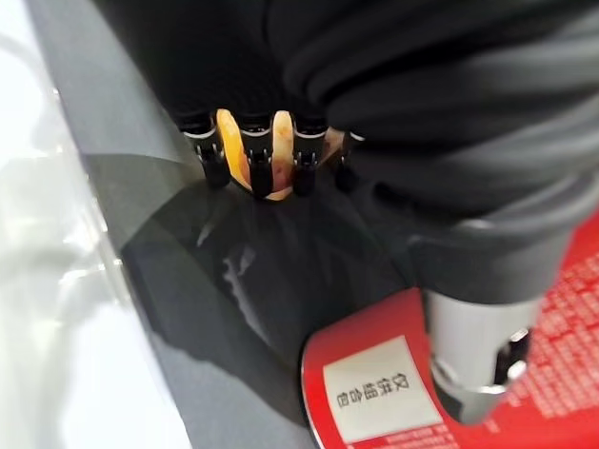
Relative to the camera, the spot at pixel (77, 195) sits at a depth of 10.3cm.
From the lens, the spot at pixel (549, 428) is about 7.9cm away.
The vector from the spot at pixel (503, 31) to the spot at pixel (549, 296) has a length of 8.1cm.
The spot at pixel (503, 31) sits 3.9cm from the camera.
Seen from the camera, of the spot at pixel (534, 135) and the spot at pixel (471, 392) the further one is the spot at pixel (471, 392).
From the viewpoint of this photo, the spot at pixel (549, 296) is 8.4cm away.
